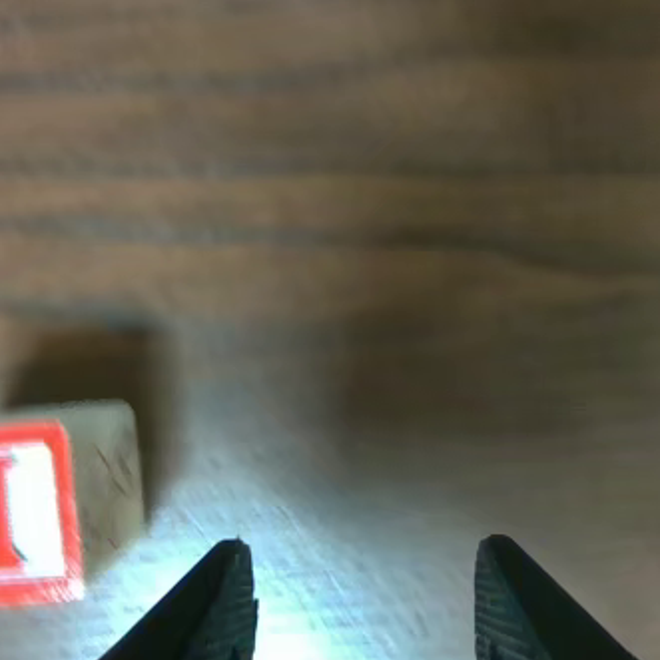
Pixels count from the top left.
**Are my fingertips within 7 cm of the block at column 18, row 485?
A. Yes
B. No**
A.

